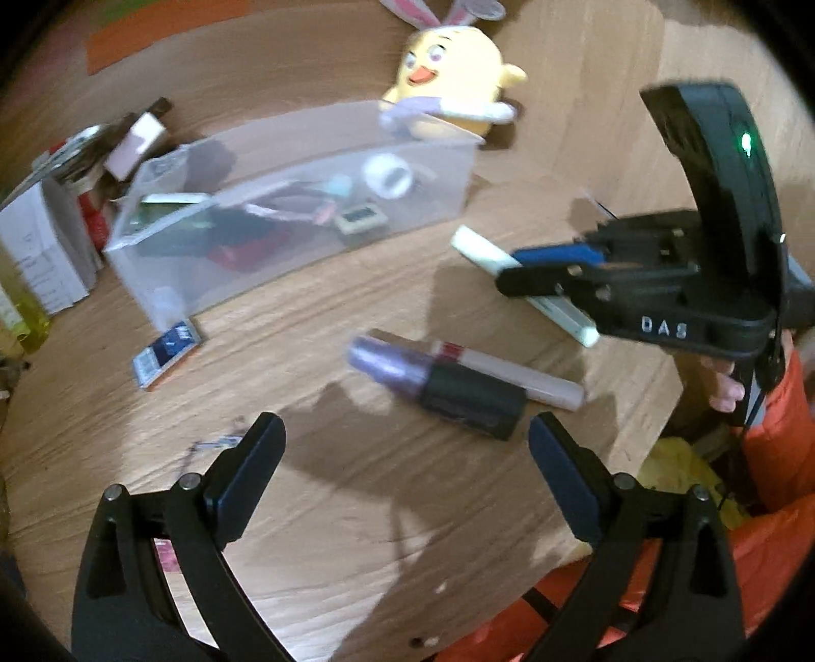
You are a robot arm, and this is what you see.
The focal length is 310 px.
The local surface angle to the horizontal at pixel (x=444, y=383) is 12 deg.
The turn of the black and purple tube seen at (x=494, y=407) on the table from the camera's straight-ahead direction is 69 deg.
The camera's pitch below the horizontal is 53 deg.
